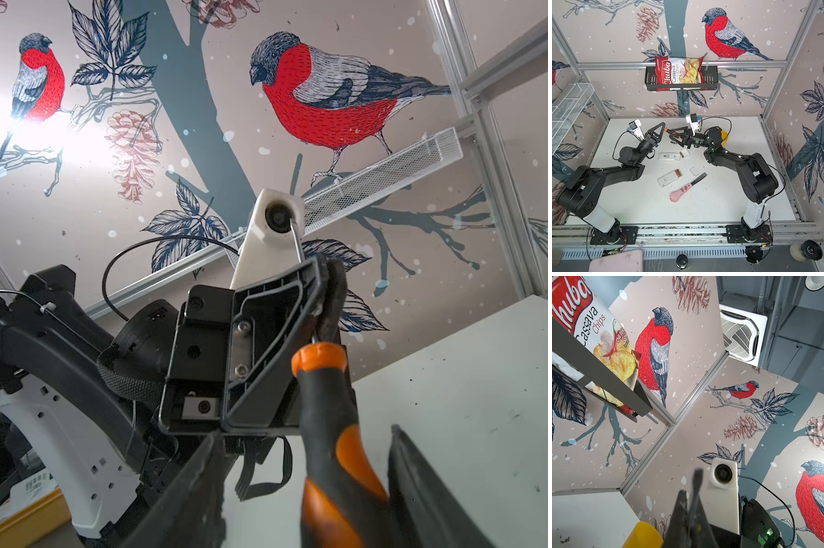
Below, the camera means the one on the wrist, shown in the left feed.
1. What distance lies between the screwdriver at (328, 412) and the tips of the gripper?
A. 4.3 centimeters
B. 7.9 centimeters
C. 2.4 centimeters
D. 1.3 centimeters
D
